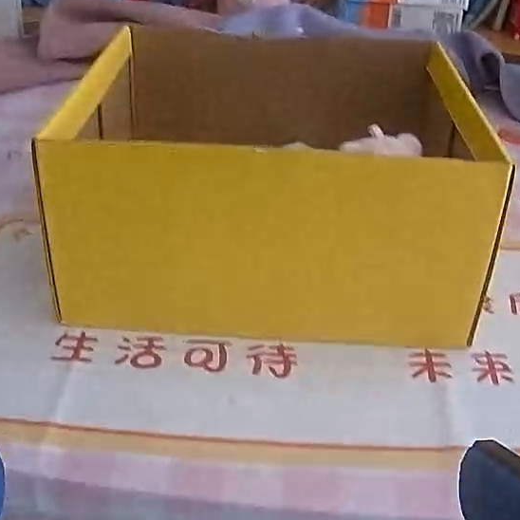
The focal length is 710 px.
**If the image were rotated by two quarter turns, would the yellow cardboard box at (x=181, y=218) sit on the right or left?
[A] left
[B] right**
B

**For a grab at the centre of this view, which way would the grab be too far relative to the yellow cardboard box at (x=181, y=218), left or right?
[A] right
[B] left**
A

